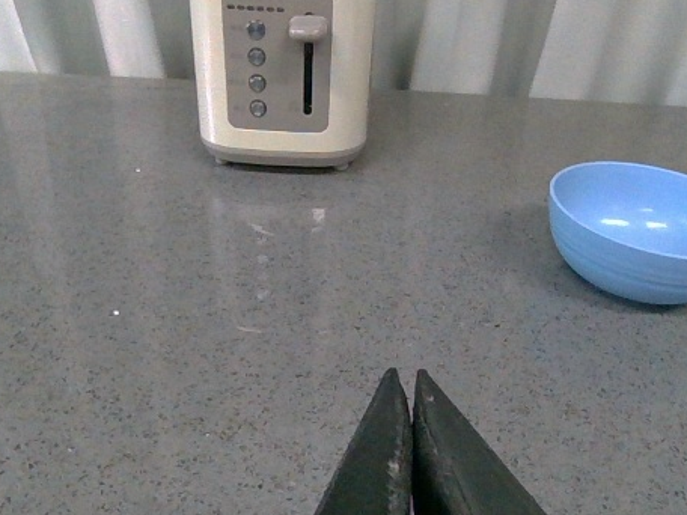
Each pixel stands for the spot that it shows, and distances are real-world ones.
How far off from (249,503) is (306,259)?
19.8 cm

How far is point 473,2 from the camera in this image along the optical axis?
71.5 centimetres

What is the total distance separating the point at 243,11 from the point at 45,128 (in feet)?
0.954

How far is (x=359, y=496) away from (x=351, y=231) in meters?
0.390

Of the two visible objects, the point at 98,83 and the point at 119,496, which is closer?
the point at 119,496

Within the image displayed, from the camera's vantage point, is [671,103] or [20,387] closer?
[20,387]

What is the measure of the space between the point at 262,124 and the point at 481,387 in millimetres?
294

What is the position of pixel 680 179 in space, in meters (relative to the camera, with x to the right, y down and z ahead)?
(0.237, -0.055, 0.422)

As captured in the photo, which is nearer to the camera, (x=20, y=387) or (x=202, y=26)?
(x=20, y=387)

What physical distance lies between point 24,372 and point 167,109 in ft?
1.452

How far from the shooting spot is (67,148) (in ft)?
1.891

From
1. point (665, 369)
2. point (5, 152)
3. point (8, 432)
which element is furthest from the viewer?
point (5, 152)

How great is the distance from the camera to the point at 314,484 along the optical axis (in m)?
0.258

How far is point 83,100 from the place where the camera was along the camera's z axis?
0.707 metres

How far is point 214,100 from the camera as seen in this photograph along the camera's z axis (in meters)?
0.496

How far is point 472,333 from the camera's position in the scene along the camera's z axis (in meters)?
0.354

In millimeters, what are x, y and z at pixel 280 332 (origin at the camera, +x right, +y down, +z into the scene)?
(-36, 43, 349)

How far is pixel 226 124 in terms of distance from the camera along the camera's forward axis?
0.504 m

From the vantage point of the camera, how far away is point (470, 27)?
2.400 feet

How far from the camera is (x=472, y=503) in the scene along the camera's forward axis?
0.225ft

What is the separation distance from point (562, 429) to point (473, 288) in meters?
0.124

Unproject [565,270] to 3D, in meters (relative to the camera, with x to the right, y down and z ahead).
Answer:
(0.155, 0.009, 0.419)

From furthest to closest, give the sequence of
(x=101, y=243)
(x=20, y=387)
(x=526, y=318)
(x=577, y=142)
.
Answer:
(x=577, y=142) > (x=101, y=243) > (x=526, y=318) > (x=20, y=387)
